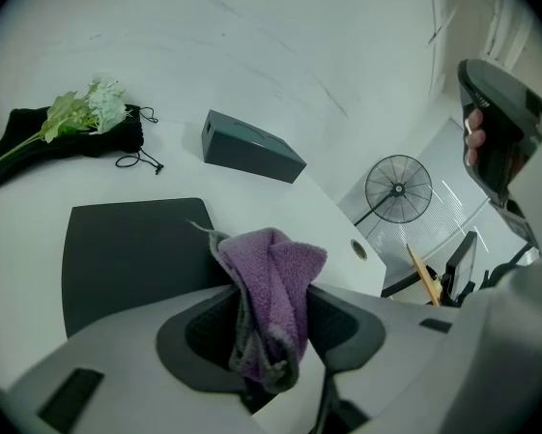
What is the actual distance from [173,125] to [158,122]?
3.8 centimetres

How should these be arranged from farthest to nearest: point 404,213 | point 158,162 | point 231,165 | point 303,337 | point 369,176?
point 369,176
point 404,213
point 231,165
point 158,162
point 303,337

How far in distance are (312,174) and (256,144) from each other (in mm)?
729

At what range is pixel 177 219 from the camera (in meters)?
0.136

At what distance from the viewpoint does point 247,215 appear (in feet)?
0.726

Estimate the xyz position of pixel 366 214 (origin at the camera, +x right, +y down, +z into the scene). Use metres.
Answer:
(1.276, -0.035, 1.745)

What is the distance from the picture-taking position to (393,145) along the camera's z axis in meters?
1.341

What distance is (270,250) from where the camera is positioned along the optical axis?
0.359 ft

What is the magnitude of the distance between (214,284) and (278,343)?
7.0 centimetres

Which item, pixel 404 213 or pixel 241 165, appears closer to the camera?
pixel 241 165

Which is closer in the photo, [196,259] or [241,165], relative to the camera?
[196,259]

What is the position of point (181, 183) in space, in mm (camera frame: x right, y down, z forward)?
(-132, -50, 191)

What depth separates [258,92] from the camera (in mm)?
352

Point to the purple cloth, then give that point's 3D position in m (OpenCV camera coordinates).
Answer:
(273, 292), at (0.002, 0.053, 0.095)

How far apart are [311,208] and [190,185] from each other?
27.6cm

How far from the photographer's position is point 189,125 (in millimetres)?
332

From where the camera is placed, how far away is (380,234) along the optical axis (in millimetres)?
1934

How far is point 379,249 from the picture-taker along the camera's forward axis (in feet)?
6.614
